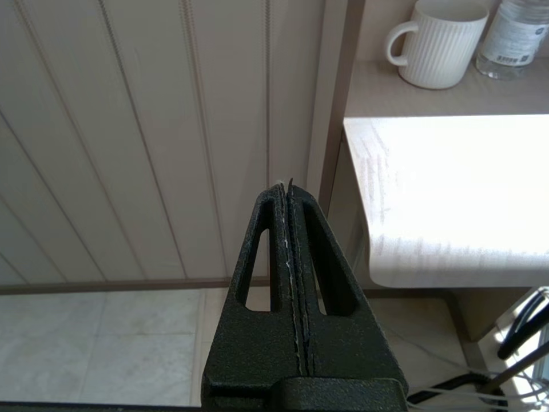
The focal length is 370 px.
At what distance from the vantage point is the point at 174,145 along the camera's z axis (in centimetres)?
70.5

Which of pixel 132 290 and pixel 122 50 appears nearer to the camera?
pixel 122 50

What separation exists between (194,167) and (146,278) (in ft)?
1.572

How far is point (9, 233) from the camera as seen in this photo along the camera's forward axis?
871 mm

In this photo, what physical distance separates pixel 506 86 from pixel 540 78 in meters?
0.051

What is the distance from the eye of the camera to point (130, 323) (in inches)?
40.47

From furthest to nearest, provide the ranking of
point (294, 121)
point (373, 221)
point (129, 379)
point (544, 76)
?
1. point (129, 379)
2. point (294, 121)
3. point (544, 76)
4. point (373, 221)

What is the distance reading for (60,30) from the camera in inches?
20.59

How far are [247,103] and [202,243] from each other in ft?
1.432

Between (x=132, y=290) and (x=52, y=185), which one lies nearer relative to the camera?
(x=52, y=185)

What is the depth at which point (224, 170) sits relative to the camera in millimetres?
766

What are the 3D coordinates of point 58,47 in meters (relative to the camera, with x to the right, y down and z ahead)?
(-0.326, -0.239, 0.541)

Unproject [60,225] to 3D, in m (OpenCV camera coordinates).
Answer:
(-0.512, 0.047, 0.858)

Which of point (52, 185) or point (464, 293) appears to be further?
point (464, 293)

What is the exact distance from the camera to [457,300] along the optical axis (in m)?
1.112

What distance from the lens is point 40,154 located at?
2.267 feet

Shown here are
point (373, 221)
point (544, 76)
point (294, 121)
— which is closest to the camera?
point (373, 221)

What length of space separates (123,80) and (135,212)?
1.112ft

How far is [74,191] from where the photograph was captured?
77.5cm

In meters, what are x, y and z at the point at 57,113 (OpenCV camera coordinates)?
(-0.378, -0.162, 0.625)

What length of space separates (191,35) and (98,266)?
72.5 centimetres

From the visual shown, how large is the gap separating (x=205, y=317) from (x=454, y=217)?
32.92 inches

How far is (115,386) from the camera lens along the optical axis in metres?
0.926
